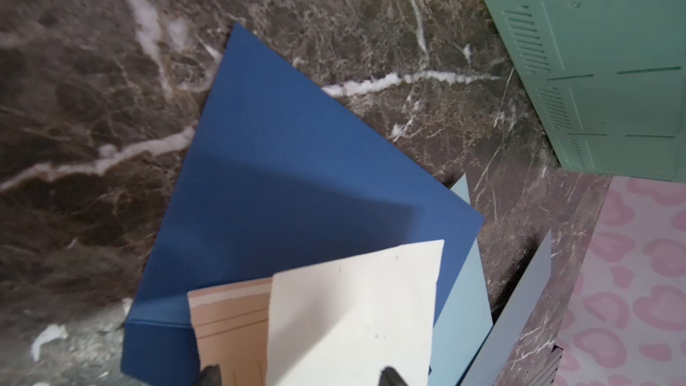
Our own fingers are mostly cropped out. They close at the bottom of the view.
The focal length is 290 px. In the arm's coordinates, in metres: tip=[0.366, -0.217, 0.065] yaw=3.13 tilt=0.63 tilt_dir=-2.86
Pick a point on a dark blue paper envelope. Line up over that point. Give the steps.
Dark blue paper envelope: pixel (296, 189)
Going straight down, the gripper lands at: (243, 314)
Gap right in the picture ≈ 0.029 m
Gap up in the picture ≈ 0.050 m
Picture right, in the arm's axes = (cos(yaw), sin(yaw)) = (cos(3.13), sin(3.13)) = (-1.000, 0.012)
Picture up, in the arm's axes = (-sin(yaw), cos(yaw)) = (-0.012, -1.000)
Move = gap right × picture right + gap up × picture up = 0.029 × (-1.000, 0.012) + 0.050 × (-0.012, -1.000) = (-0.030, -0.050) m
New position = tip + move = (0.366, -0.217) + (-0.030, -0.050) = (0.336, -0.267) m
Length of the move = √((-0.030)² + (-0.050)²) = 0.058 m
Already lined up (within 0.02 m)? 0.058 ≥ 0.02, so no
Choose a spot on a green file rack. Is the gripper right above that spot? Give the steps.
Green file rack: pixel (611, 31)
Going straight down, the gripper lands at: (243, 314)
Gap right in the picture ≈ 0.193 m
Gap up in the picture ≈ 0.121 m
Picture right, in the arm's axes = (cos(yaw), sin(yaw)) = (cos(3.13), sin(3.13)) = (-1.000, 0.012)
Picture up, in the arm's axes = (-sin(yaw), cos(yaw)) = (-0.012, -1.000)
Move = gap right × picture right + gap up × picture up = 0.193 × (-1.000, 0.012) + 0.121 × (-0.012, -1.000) = (-0.194, -0.119) m
New position = tip + move = (0.366, -0.217) + (-0.194, -0.119) = (0.172, -0.336) m
Length of the move = √((-0.194)² + (-0.119)²) = 0.228 m
Lined up (within 0.02 m)? 0.228 ≥ 0.02, so no
